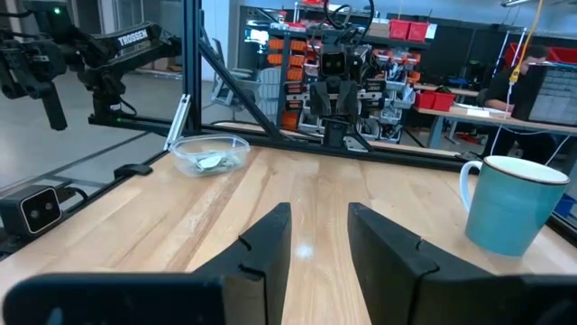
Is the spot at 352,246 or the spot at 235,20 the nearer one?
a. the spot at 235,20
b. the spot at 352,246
b

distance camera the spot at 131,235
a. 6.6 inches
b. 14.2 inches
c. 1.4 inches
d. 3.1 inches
b

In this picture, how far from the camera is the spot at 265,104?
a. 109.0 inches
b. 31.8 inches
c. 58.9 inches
a

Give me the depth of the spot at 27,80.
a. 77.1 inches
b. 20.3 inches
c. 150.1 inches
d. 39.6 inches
b

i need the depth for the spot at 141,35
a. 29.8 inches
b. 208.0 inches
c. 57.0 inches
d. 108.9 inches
a

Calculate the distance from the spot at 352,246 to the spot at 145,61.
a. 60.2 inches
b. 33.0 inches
b

